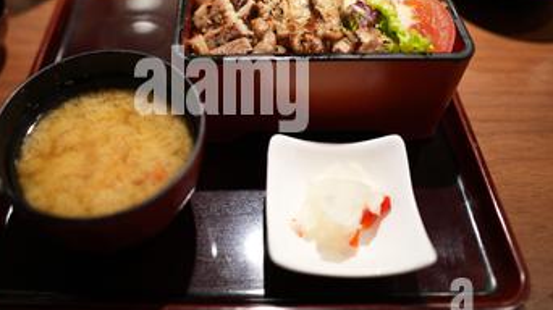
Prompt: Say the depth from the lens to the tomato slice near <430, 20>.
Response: approx. 417 millimetres

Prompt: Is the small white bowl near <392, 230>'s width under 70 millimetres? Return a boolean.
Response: false

